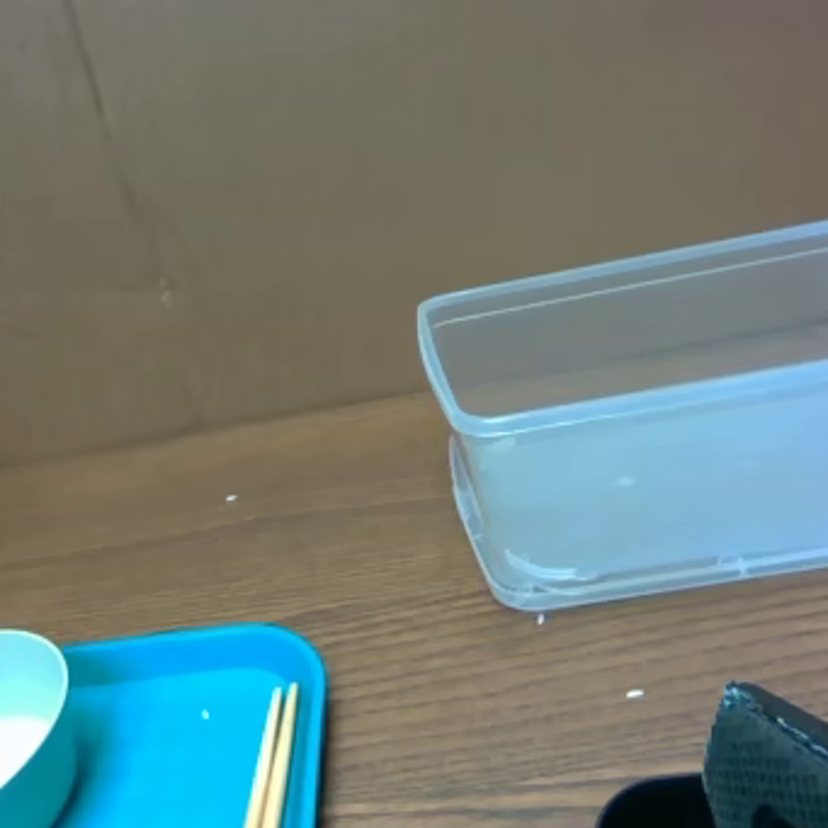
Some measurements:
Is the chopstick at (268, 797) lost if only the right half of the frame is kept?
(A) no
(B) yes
(B) yes
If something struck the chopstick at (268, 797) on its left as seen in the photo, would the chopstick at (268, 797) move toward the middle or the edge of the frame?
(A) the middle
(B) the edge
(A) the middle
